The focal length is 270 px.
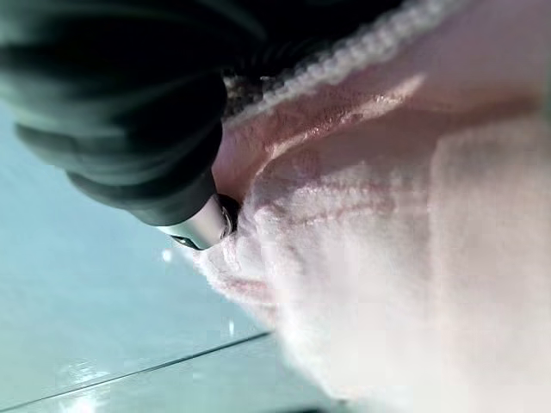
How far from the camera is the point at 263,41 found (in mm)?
101

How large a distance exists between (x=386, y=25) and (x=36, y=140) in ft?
0.429

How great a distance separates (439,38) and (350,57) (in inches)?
1.61

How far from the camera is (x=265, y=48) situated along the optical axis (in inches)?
4.26

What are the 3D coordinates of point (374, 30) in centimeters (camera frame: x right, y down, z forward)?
(4.7, -7.9, 11.4)

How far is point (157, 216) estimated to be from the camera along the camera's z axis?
0.328ft

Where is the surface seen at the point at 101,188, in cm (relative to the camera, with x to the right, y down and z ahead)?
(-4.7, -0.9, 7.9)

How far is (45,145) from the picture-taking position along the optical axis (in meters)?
0.062

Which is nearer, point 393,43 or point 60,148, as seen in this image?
point 60,148

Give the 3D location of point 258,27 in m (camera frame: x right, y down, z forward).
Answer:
(-0.001, -0.068, 0.097)

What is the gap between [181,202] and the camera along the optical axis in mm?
95

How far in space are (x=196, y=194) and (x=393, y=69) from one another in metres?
0.108

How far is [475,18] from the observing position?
0.125 m

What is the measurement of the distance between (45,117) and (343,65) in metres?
0.118

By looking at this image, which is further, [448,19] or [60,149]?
[448,19]

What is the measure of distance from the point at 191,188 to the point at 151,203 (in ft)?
0.045

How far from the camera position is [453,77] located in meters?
0.130

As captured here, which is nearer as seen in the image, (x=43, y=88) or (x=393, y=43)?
(x=43, y=88)

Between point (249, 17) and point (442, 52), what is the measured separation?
9.6cm

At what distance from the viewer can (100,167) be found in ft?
0.221

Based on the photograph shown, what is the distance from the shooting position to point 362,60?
122 millimetres
